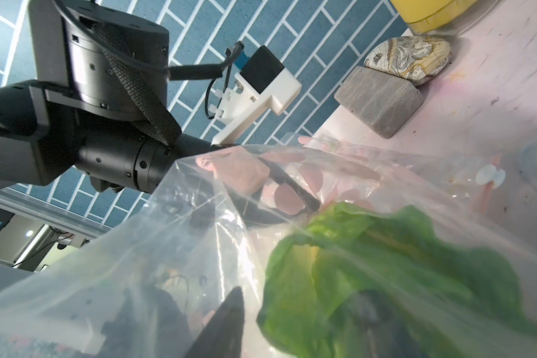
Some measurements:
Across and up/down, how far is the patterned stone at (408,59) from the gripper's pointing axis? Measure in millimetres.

right by 143, up by 73

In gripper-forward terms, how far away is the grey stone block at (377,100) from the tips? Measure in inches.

10

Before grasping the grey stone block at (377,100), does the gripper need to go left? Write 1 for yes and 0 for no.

0

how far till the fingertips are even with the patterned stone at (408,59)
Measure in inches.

10

